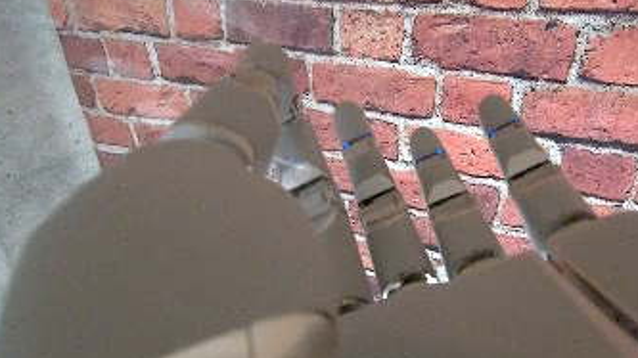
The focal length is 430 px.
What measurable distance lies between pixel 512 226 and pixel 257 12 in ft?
1.485

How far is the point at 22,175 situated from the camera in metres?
0.862

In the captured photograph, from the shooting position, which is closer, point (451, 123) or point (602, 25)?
point (602, 25)

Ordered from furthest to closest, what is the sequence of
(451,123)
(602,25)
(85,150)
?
(85,150) > (451,123) > (602,25)

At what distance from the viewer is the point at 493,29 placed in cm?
47.8

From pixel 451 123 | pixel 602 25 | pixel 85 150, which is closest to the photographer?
pixel 602 25

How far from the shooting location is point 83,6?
76.2 cm

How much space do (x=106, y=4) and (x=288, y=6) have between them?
0.340 m

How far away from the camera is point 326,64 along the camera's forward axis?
23.48 inches

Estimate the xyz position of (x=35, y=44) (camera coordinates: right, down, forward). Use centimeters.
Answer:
(-51.2, -22.5, 84.7)

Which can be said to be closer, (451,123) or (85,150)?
(451,123)

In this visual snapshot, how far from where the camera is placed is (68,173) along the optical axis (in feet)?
3.079

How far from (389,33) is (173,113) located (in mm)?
424

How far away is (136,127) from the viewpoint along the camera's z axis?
2.740 ft

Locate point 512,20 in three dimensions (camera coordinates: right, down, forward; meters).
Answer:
(0.222, -0.166, 0.465)

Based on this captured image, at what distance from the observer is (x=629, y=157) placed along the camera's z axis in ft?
1.522

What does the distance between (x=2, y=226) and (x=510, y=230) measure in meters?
0.884

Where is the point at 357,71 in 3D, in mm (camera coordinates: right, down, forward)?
(56, -134, 580)

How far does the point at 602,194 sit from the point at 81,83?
0.881 meters

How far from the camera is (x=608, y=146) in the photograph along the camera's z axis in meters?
0.470

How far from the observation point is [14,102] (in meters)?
0.833

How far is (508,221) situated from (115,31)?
27.02 inches
